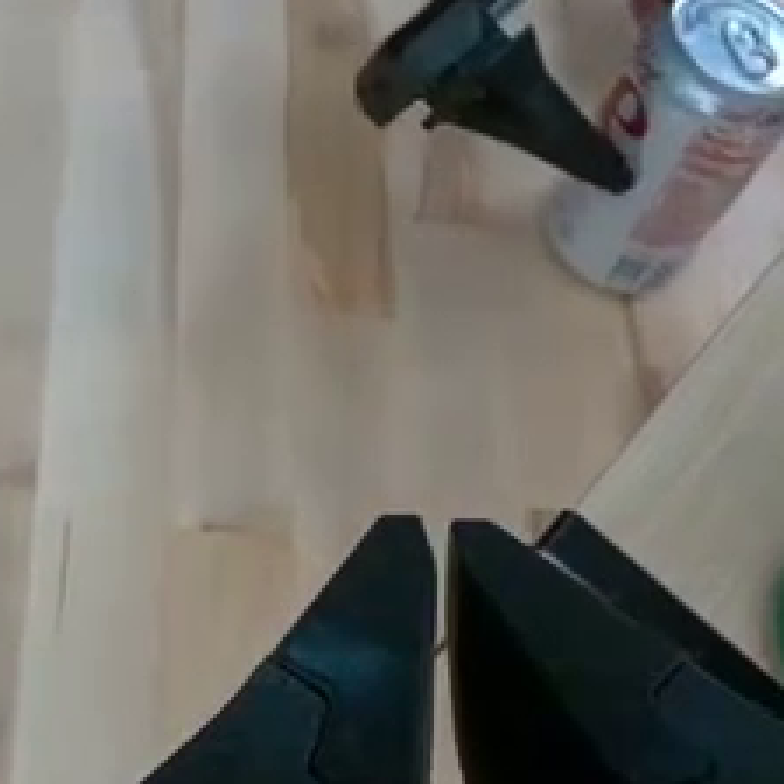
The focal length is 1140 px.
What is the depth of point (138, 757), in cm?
35.4
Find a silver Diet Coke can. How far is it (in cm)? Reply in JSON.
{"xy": [705, 99], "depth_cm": 38.4}
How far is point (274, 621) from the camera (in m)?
0.39
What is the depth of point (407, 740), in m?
0.07
